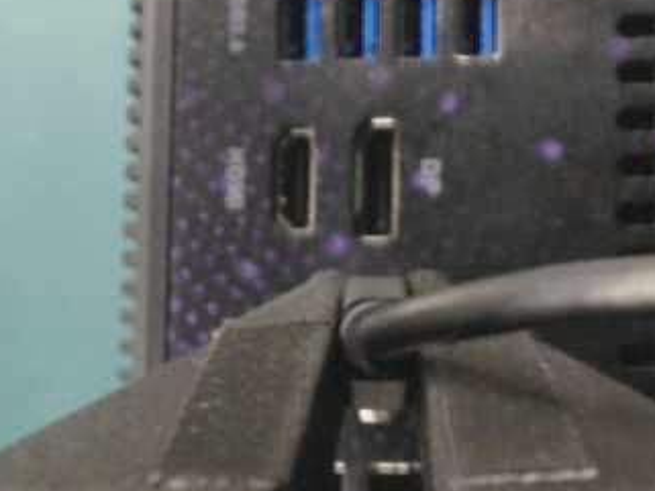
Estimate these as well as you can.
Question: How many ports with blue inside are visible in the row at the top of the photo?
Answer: Four ports

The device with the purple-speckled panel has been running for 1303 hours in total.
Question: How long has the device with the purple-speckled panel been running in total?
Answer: 1303 hours

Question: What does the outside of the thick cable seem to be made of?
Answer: It seems to be made of a smooth, rubbery plastic.

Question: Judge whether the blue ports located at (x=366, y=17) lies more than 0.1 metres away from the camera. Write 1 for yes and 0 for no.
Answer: 1

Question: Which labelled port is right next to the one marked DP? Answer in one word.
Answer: HDMI

